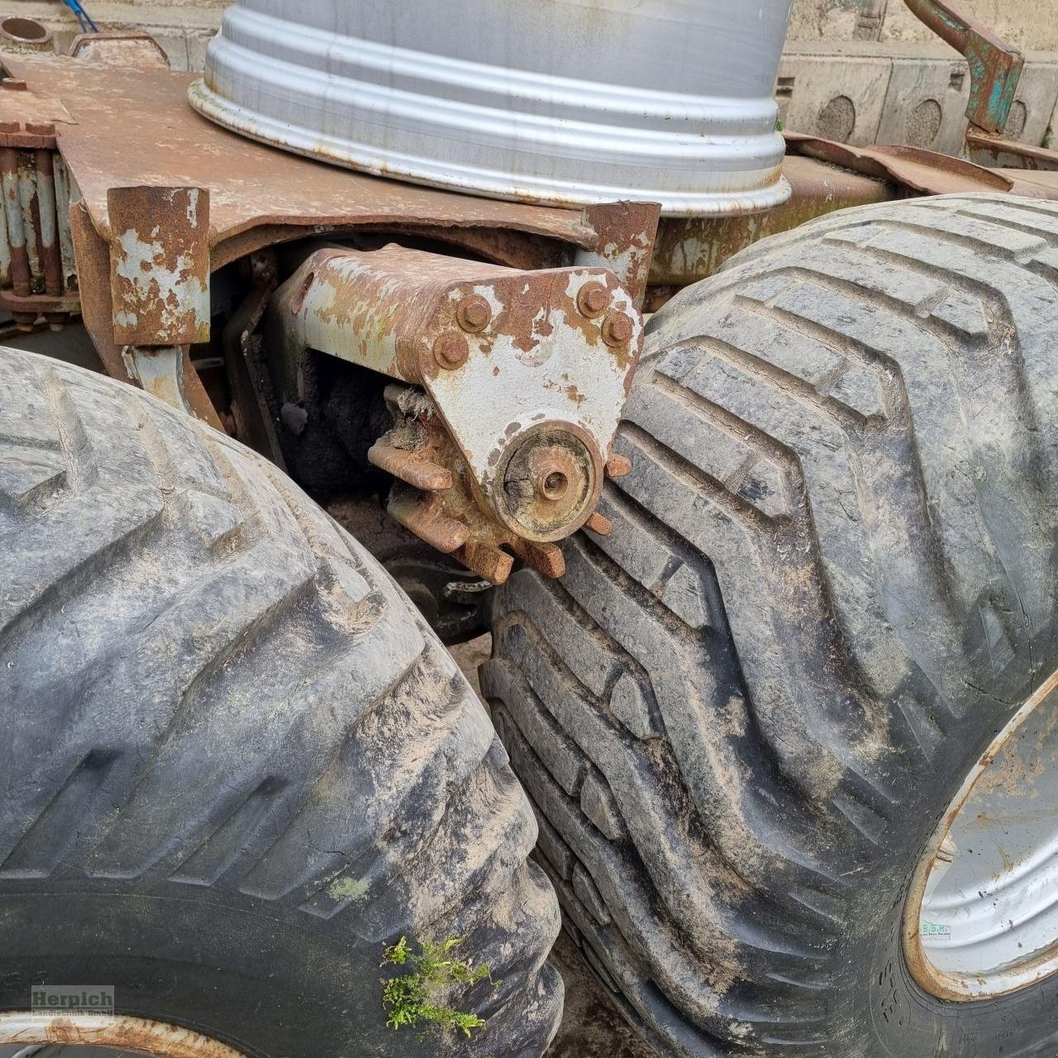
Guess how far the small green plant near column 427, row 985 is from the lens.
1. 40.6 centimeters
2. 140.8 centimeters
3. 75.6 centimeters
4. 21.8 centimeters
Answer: 2
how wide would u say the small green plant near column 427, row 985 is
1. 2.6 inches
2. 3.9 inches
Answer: 2
